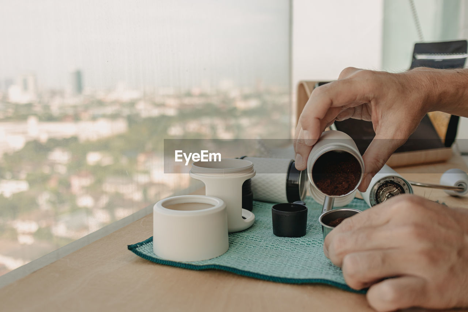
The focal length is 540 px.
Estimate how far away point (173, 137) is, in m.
0.750
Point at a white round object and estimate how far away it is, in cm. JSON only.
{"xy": [190, 228], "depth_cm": 48.7}
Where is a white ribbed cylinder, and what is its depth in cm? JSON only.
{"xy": [269, 179], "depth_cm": 68.4}
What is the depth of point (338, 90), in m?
0.550
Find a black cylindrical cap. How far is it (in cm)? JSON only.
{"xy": [289, 220], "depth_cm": 55.5}
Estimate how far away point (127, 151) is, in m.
0.640
